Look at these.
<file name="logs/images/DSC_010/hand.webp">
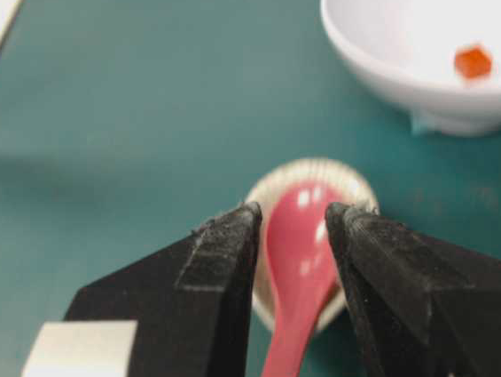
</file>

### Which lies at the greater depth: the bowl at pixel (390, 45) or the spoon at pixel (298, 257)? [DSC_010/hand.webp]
bowl

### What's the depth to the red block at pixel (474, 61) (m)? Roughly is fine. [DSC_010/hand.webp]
0.30

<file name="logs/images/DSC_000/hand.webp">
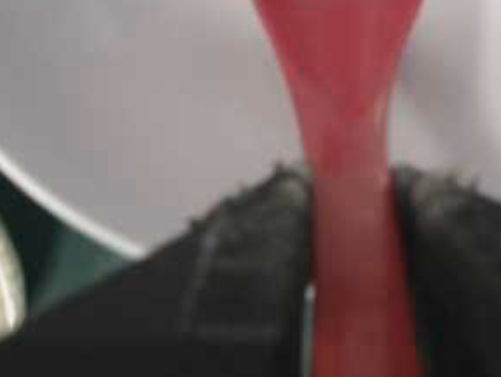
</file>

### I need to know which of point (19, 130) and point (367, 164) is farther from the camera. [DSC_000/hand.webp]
point (19, 130)

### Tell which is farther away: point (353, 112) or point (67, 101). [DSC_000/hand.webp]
point (67, 101)

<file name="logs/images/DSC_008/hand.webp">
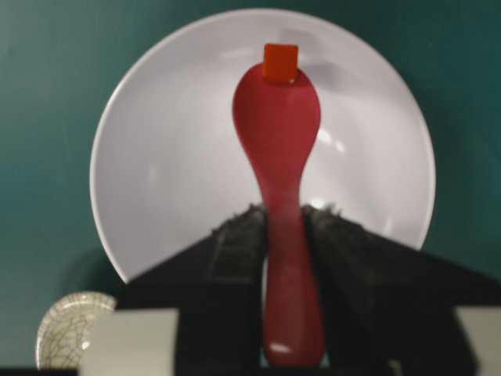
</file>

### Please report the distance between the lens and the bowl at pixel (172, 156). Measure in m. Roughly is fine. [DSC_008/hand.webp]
0.27

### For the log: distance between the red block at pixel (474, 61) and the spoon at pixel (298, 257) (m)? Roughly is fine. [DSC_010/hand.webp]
0.14

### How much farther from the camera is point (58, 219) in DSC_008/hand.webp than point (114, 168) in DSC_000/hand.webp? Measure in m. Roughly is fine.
0.09

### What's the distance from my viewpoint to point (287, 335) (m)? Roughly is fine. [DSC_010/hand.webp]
0.22

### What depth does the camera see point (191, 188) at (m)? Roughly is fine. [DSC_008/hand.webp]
0.28

